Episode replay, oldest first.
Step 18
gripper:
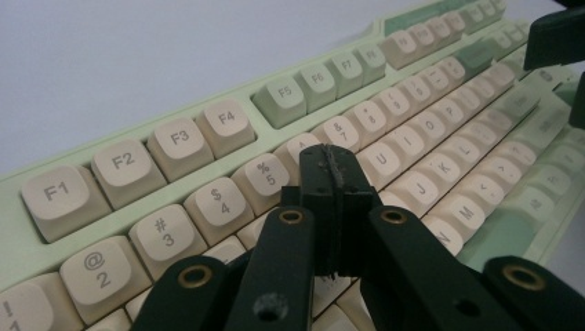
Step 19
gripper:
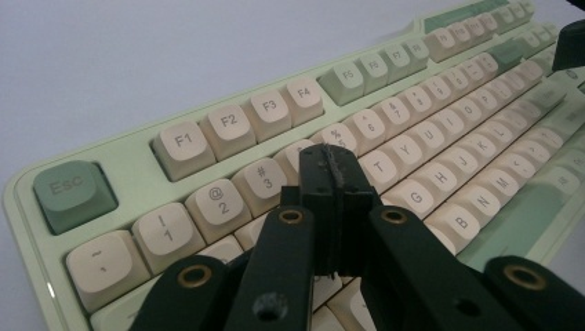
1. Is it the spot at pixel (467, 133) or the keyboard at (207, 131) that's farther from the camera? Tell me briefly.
The spot at pixel (467, 133).
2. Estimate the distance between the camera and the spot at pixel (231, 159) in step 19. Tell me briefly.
117 mm from the camera.
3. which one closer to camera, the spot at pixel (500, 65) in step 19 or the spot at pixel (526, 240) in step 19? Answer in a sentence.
The spot at pixel (526, 240) in step 19 is the nearer one.
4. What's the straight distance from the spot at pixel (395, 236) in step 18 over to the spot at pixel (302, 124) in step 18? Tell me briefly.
About 75 mm, straight-line.
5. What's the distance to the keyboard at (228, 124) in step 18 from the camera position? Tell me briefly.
Somewhere near 111 mm.
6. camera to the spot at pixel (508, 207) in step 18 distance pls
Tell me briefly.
Roughly 132 mm.
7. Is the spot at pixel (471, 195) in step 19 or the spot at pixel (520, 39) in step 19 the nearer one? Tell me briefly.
The spot at pixel (471, 195) in step 19, it seems.
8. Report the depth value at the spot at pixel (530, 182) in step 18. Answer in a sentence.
I'd estimate 142 mm.
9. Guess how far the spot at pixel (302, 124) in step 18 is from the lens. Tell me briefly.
Looks like 129 mm.
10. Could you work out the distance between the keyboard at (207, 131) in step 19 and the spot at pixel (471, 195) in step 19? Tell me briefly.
Approximately 117 mm.
